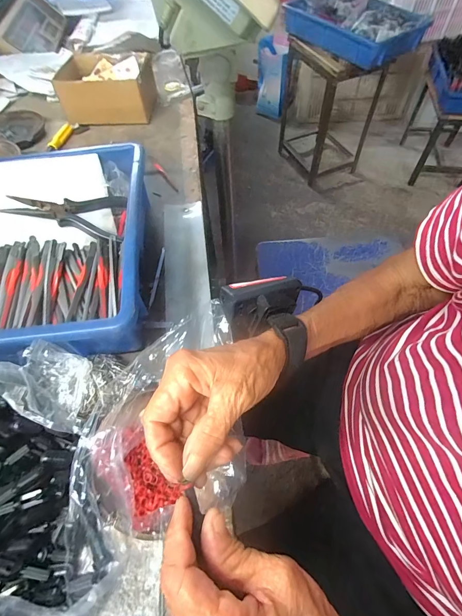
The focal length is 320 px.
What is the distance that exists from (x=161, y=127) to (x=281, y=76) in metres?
1.371

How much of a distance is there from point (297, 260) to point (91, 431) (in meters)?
0.910

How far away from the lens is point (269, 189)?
1.447 metres

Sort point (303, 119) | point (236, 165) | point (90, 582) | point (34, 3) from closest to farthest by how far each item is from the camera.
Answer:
point (90, 582) → point (34, 3) → point (236, 165) → point (303, 119)

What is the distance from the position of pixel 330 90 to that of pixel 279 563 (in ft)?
4.397

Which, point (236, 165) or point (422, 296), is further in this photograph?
point (236, 165)

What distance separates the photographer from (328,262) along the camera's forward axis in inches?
42.02

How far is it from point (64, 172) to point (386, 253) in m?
0.988

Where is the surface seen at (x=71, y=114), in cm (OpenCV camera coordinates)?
(-28.1, -34.2, 56.6)

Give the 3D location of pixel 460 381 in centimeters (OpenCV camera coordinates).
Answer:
(15.6, 4.9, 21.1)

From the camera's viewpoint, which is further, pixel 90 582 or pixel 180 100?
pixel 180 100

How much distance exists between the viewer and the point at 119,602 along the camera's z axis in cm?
23.2

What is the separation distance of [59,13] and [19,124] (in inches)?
20.29

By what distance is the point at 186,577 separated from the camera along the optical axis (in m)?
0.147

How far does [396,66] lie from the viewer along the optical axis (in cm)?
150.4

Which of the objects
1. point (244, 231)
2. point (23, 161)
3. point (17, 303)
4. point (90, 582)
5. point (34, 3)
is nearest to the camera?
point (90, 582)

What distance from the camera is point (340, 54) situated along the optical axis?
106.7cm

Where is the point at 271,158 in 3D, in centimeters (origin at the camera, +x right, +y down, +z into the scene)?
(20.0, -73.7, 156.1)

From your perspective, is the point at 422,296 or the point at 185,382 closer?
the point at 185,382

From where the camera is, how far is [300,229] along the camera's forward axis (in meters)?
1.314

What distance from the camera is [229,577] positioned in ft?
0.542

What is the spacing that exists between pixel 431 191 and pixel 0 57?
154.0cm

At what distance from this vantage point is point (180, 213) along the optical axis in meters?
0.446
